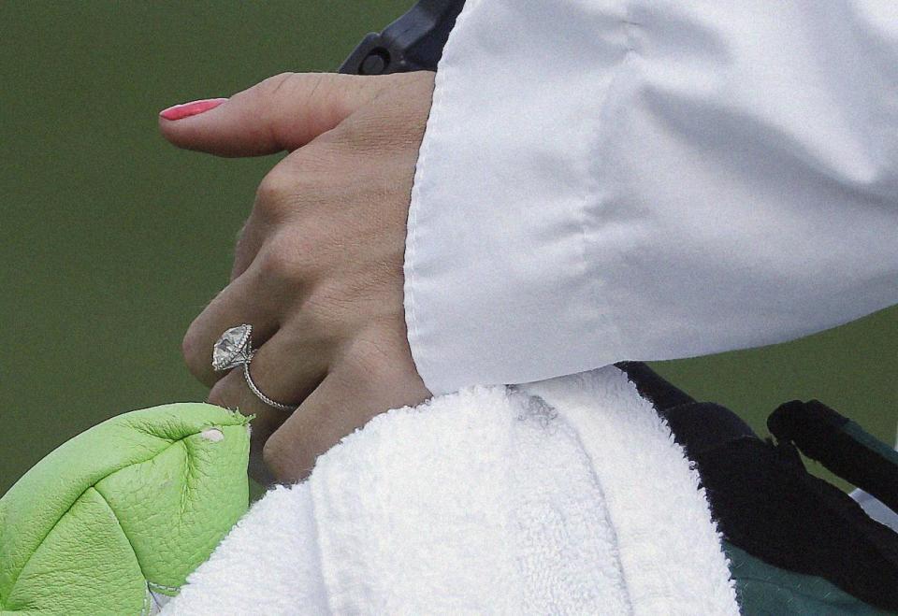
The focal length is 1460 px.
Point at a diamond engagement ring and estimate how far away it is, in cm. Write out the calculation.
Location: (240, 356)
Edges: (223, 334), (280, 409)
Apparent size = sqrt((280 - 223)^2 + (409 - 334)^2) = 94 px
Physical size: about 2.2 cm
Depth = focal length * physical size / apparent size = 1460 * 2.2 / 94 = 34.2 cm
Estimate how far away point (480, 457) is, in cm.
28.1
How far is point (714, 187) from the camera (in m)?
0.282
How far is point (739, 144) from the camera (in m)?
0.280
